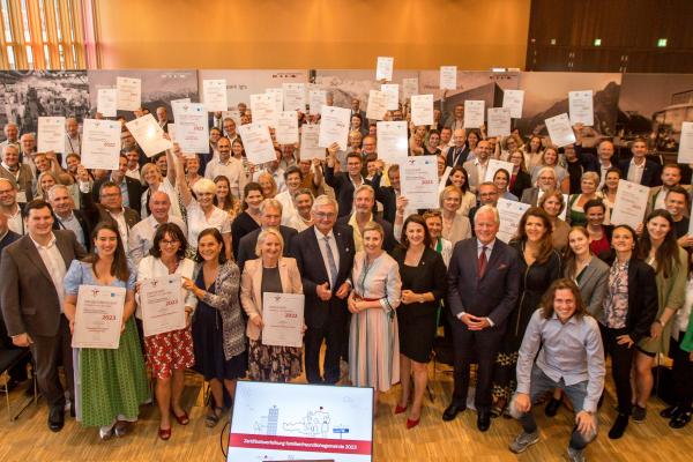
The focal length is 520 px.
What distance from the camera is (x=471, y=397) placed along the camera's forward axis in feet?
14.0

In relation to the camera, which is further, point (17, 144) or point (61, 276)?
point (17, 144)

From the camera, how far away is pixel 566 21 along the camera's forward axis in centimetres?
1067

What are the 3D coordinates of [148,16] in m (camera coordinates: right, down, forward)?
(-4.37, -4.72, 11.38)

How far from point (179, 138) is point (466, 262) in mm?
3364

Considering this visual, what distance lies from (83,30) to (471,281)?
1092cm

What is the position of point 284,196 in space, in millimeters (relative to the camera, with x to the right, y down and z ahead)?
(-587, -324, 4906)

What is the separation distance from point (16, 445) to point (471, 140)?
19.4 feet

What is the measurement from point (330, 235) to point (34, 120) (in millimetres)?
7985

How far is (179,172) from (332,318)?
2092 millimetres

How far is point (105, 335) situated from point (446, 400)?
2.70 m

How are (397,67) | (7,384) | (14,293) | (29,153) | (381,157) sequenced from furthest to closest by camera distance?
(397,67)
(29,153)
(381,157)
(7,384)
(14,293)

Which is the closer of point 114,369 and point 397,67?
point 114,369

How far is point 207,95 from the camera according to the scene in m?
6.66

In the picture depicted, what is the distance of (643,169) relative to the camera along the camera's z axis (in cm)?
622

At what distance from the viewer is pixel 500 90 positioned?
31.8ft

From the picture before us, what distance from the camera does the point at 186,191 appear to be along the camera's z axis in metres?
4.75

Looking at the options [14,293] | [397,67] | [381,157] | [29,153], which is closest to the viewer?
[14,293]

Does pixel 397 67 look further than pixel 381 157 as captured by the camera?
Yes

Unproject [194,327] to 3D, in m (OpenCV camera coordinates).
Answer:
(-1.09, 0.69, 3.69)

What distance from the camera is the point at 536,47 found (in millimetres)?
11445

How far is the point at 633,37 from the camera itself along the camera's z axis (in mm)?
10094

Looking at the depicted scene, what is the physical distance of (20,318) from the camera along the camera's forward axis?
3.52 metres
